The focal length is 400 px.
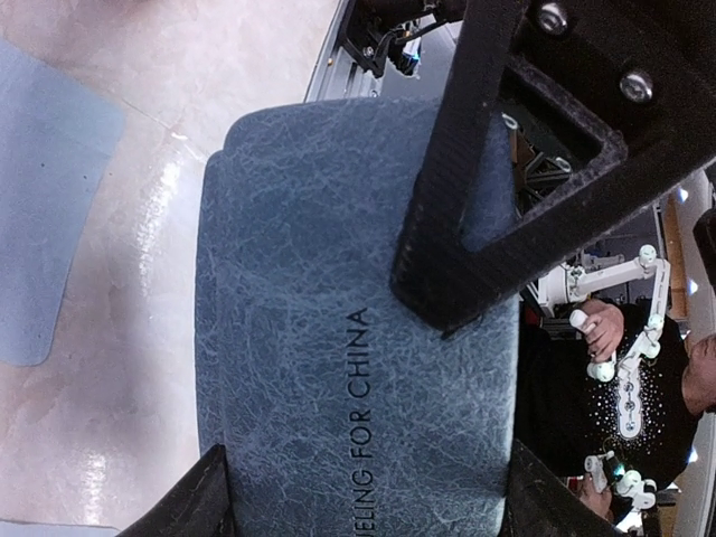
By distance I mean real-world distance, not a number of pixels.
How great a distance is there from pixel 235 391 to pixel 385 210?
1.96 inches

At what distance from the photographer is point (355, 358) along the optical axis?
0.078 m

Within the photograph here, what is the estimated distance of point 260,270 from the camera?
0.263ft

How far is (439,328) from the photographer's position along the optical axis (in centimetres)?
7.4

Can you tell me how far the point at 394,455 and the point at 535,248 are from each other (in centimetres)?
5.0

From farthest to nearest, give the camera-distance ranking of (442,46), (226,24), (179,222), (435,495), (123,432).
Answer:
(442,46) → (226,24) → (179,222) → (123,432) → (435,495)

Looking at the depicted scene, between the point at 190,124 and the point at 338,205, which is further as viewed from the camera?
the point at 190,124

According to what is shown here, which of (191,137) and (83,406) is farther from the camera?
(191,137)

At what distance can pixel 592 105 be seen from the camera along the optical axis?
63mm

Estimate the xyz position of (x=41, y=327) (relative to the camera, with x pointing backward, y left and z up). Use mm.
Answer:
(-140, 146, -27)

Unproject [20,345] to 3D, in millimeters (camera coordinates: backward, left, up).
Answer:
(-130, 153, -34)

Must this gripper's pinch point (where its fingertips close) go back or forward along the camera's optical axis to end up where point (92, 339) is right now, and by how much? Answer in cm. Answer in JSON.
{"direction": "forward", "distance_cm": 6.7}

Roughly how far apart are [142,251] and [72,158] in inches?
2.47

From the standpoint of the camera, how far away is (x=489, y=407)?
75 mm

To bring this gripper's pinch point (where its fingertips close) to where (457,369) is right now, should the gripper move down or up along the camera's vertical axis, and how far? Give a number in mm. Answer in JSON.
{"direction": "up", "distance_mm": 30}

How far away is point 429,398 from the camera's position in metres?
0.077

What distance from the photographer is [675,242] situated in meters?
3.401

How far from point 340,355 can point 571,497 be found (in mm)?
56

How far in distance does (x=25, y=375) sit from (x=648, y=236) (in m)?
3.943

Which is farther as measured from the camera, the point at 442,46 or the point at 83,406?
the point at 442,46

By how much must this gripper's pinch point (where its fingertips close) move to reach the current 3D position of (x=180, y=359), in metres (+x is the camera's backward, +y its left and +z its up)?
(-0.108, 0.101, 0.000)

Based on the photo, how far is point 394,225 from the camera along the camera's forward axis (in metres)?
0.078

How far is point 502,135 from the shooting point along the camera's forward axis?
7.5 centimetres

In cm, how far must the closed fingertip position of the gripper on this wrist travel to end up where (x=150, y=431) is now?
14.7

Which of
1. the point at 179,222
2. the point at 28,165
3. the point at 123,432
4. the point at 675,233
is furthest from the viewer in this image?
the point at 675,233

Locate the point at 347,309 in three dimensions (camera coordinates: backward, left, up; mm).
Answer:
(-79, 2, -8)
